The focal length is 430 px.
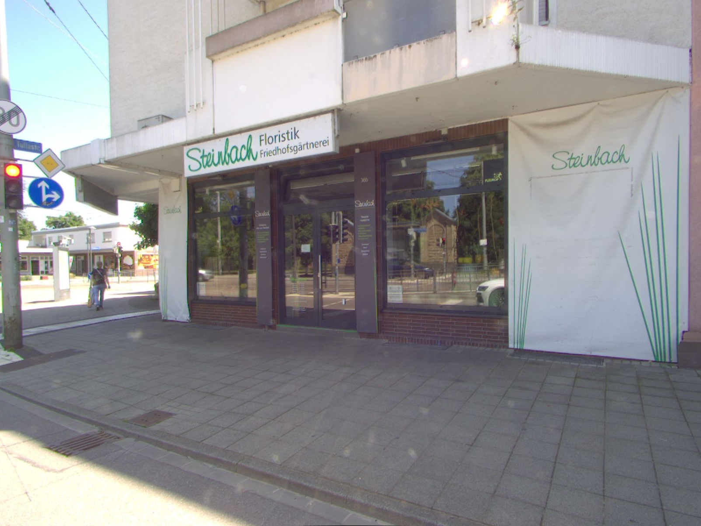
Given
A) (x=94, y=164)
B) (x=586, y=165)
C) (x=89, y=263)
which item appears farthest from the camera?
(x=89, y=263)

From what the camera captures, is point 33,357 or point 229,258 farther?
point 229,258

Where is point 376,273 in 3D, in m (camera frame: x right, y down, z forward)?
(0.43, 0.17, 7.25)

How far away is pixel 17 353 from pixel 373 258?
21.1ft

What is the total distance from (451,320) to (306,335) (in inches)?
105

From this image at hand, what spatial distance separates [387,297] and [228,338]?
305 centimetres

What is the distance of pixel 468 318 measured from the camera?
6.63 meters

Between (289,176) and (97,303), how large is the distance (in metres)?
8.90

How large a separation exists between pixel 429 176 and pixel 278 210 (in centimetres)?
327

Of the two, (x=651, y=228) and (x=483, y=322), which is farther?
(x=483, y=322)

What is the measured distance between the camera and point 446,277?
8052 millimetres

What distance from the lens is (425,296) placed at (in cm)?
726

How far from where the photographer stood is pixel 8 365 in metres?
6.90

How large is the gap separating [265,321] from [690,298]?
265 inches

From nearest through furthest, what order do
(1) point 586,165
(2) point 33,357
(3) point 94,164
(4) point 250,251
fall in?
1. (1) point 586,165
2. (2) point 33,357
3. (3) point 94,164
4. (4) point 250,251

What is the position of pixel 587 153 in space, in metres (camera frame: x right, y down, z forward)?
(3.17, -1.41, 5.78)

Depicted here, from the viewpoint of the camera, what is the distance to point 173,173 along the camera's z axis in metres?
9.70

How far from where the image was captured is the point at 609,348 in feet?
18.5

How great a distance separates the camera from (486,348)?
643 cm

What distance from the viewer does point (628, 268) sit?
5.54 meters

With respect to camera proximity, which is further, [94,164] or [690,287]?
[94,164]

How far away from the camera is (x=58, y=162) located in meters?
8.59

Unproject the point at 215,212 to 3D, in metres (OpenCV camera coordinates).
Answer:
(-3.30, -1.19, 10.54)
